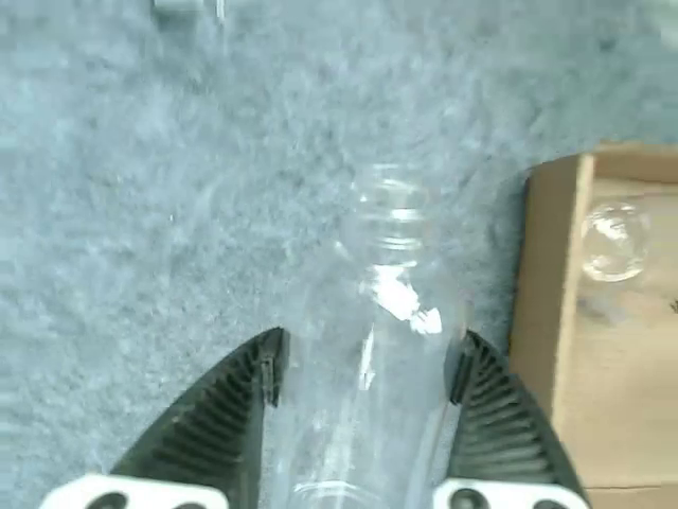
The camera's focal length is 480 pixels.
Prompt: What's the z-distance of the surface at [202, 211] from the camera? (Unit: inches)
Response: It's about 7.8 in away.

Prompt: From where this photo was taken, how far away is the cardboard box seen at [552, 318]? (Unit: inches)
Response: 7.3 in, roughly.

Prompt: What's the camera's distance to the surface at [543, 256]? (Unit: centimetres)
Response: Close to 19.5 cm.

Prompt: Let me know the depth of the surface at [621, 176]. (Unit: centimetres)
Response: 21.0 cm.

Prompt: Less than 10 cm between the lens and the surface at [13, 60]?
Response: No

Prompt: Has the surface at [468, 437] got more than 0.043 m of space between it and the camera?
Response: Yes

